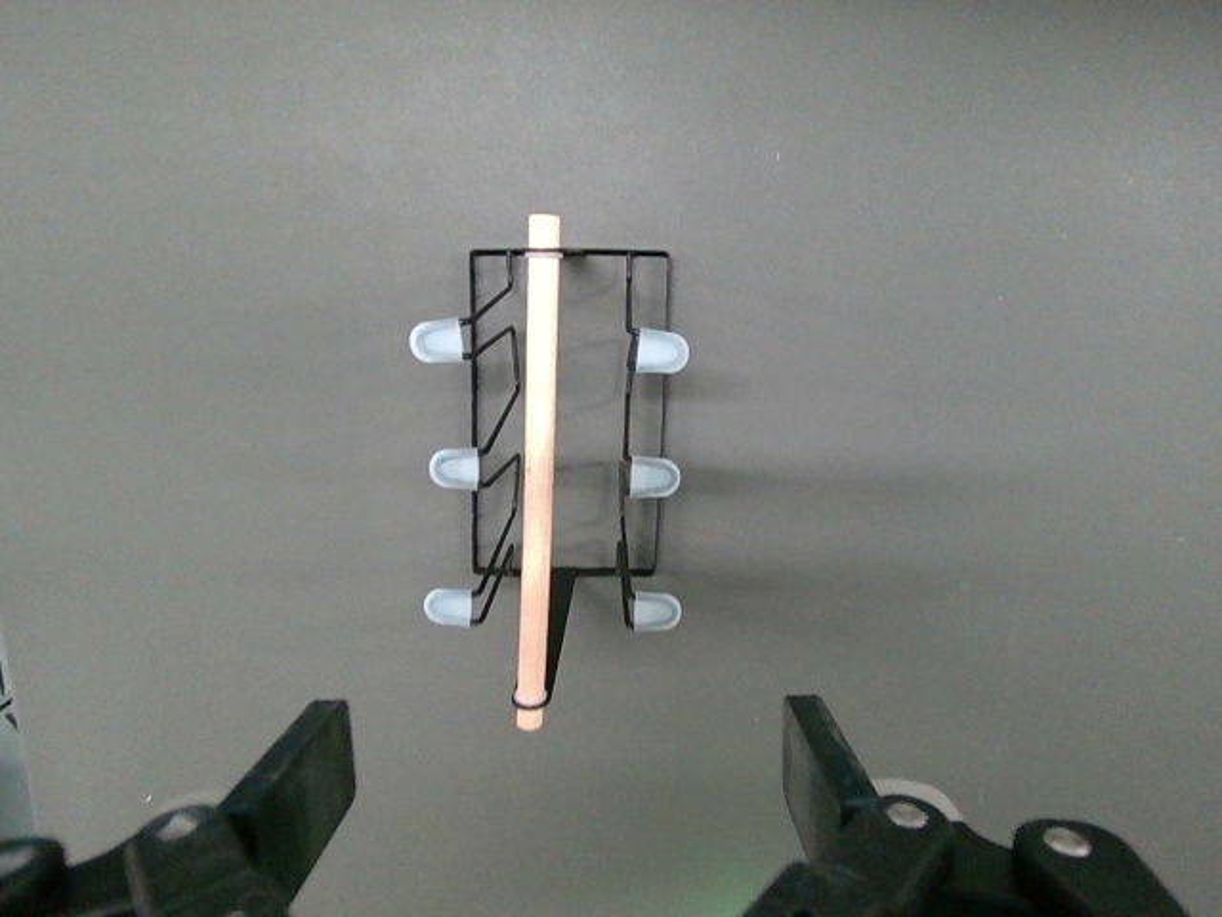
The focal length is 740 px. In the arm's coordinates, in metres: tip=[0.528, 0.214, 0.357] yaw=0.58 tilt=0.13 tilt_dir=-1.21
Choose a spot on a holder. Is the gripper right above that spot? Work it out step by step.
Holder: pixel (453, 469)
Spot straight below the gripper: (616, 447)
Error right in the picture ≈ -0.075 m
Error up in the picture ≈ 0.019 m (measured parallel to the ground, though from here the point appears below the landing spot)
Picture right, in the arm's axes = (cos(yaw), sin(yaw)) = (cos(0.58), sin(0.58)) = (0.836, 0.548)
Picture up, in the arm's axes = (-sin(yaw), cos(yaw)) = (-0.548, 0.836)
Move = error right × picture right + error up × picture up = -0.075 × (0.836, 0.548) + 0.019 × (-0.548, 0.836) = (-0.073, -0.025) m
New position = tip + move = (0.528, 0.214) + (-0.073, -0.025) = (0.455, 0.189) m
Length of the move = √((-0.073)² + (-0.025)²) = 0.077 m
Lined up (within 0.02 m)? 0.077 ≥ 0.02, so no
